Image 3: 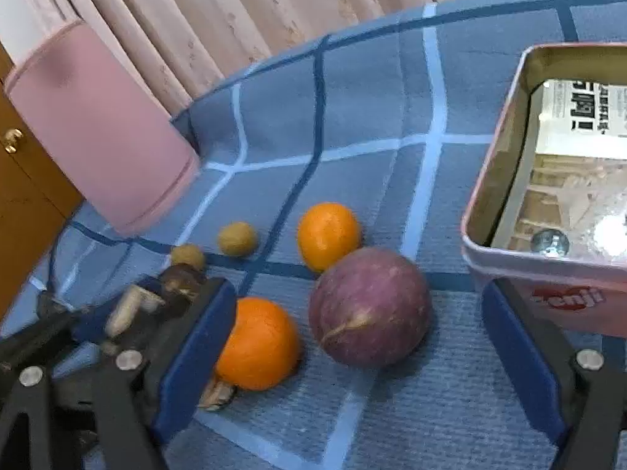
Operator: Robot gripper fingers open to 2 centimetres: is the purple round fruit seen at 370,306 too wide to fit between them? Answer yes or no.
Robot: Yes
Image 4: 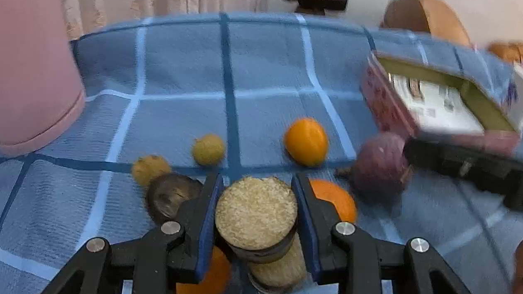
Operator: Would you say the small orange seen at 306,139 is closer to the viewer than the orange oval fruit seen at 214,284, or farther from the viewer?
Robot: Farther
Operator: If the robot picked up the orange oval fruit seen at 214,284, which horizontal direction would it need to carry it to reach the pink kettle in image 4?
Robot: Left
